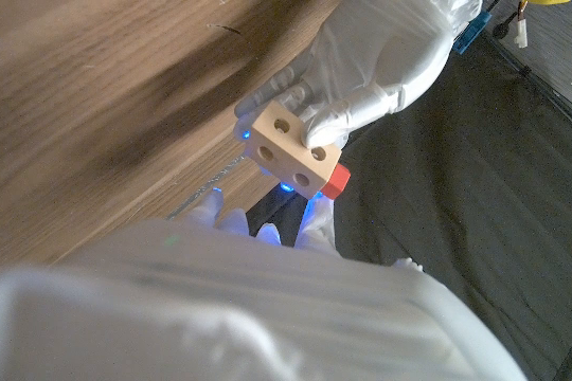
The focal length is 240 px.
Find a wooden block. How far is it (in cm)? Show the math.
Pixel: (302, 165)
Endpoints: (254, 122), (329, 179)
Span in the image = √((329 - 254)² + (179 - 122)²) = 94 px
Actual span ≈ 5.9 cm
Depth = focal length · actual span / span in the image = 240 · 5.9 / 94 = 15.1 cm
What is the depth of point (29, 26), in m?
0.122
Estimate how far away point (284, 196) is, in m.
0.646
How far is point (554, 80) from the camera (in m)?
1.681
